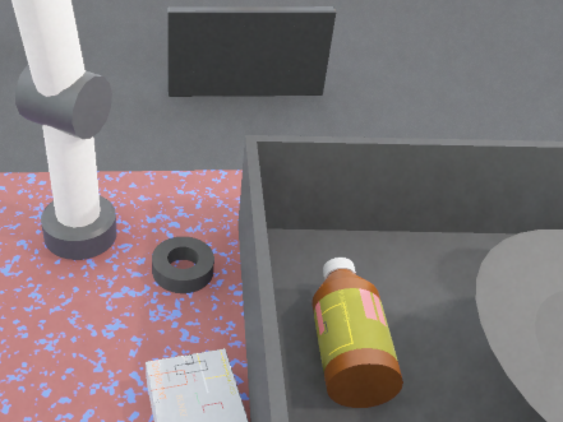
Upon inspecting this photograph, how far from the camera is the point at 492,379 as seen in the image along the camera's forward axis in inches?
24.39

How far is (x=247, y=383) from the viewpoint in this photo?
1.923ft

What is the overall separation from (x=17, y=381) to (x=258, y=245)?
0.24m

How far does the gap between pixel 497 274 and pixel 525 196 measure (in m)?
0.21

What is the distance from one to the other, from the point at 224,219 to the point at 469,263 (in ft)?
0.87

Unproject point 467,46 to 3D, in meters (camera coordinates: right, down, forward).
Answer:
(0.737, -0.661, 2.765)

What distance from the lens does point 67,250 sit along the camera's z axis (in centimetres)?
66.0

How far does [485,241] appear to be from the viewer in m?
0.76

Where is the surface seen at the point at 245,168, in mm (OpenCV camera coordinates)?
(-36, -42, 654)

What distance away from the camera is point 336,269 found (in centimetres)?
64.2

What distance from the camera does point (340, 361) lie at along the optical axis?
54.8cm

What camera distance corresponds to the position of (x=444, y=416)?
584 millimetres

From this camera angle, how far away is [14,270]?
65.2cm
